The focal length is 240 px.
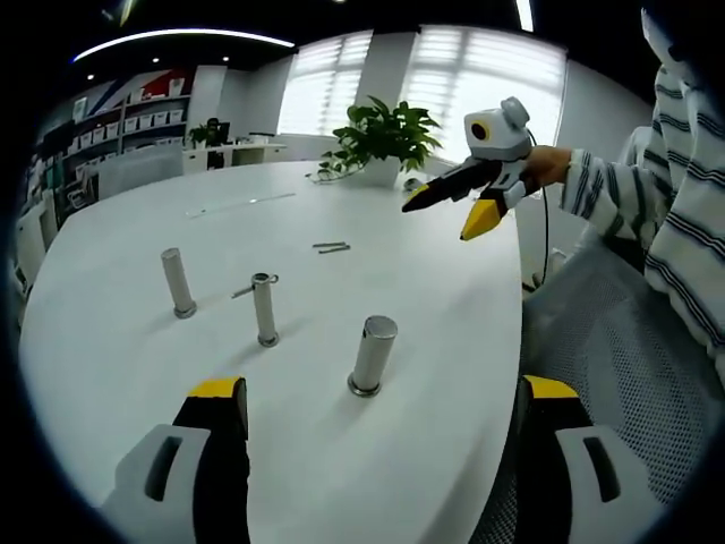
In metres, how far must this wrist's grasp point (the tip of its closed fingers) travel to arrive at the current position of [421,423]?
0.066

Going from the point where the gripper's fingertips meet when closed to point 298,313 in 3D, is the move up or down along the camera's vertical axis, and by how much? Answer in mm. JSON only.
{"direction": "up", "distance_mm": 23}

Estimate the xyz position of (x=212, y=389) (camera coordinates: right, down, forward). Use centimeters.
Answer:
(-6.8, 4.6, 7.2)

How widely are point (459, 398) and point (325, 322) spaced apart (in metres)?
0.140

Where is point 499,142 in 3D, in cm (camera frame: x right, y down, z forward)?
(13.8, -15.5, 21.9)

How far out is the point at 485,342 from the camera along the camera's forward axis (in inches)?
9.41

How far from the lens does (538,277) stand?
131.1 centimetres

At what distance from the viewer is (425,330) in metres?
0.241

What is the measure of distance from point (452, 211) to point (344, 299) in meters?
0.662

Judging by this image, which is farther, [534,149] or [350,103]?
[350,103]

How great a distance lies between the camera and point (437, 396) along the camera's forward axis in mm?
174

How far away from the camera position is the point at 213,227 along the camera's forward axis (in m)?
0.342

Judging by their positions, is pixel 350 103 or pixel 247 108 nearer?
pixel 350 103

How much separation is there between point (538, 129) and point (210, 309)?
2.657 m

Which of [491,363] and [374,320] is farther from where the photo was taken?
[491,363]

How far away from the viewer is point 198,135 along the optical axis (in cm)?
202.5

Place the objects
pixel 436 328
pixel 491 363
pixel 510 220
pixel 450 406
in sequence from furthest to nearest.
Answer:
pixel 510 220
pixel 436 328
pixel 491 363
pixel 450 406

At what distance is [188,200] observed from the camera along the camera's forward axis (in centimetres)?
44.1

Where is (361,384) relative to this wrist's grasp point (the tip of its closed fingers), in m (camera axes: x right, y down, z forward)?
(-0.015, 0.019, 0.044)

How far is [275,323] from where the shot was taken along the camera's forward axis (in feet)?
0.671

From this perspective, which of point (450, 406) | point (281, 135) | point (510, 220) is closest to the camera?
point (450, 406)

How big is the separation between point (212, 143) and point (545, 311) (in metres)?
3.751

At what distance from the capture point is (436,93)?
1979 mm

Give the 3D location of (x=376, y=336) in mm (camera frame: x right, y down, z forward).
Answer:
(-1, 33, 132)

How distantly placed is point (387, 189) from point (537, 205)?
6.077 feet

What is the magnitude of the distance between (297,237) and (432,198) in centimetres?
21.4

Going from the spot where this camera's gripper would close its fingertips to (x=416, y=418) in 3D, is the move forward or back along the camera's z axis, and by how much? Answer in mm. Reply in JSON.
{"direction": "forward", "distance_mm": 38}
